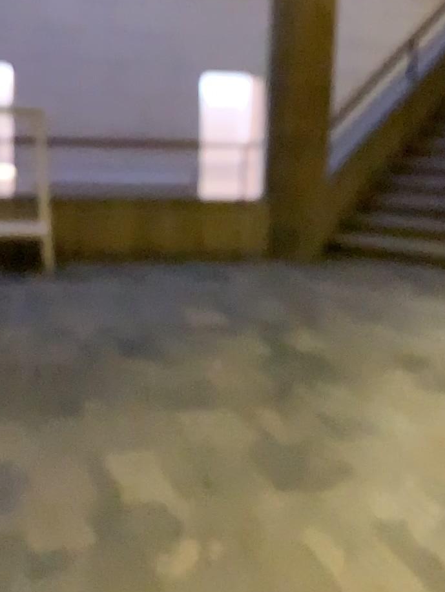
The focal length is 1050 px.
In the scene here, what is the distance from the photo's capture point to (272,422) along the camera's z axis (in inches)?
176

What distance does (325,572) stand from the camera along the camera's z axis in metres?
3.07

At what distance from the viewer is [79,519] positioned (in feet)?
11.1

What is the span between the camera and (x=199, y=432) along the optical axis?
432 centimetres

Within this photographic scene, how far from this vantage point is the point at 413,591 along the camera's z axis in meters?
2.97

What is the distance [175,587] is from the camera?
9.67 feet

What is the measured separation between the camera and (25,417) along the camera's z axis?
4405mm
